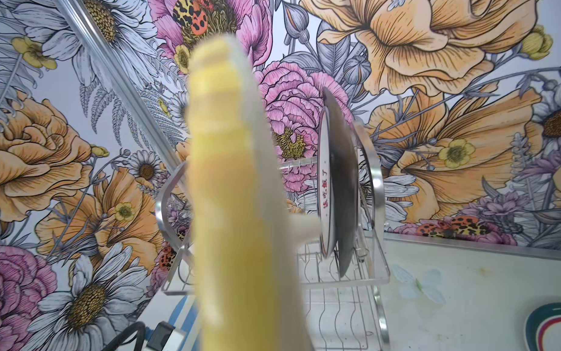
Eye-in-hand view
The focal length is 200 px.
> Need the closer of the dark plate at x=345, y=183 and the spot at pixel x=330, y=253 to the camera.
It looks like the dark plate at x=345, y=183 is nearer.
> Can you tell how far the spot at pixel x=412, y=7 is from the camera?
349 millimeters, roughly.
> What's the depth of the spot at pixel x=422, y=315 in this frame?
About 445 millimeters.
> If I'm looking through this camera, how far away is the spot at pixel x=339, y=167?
I'd say 191 millimeters.
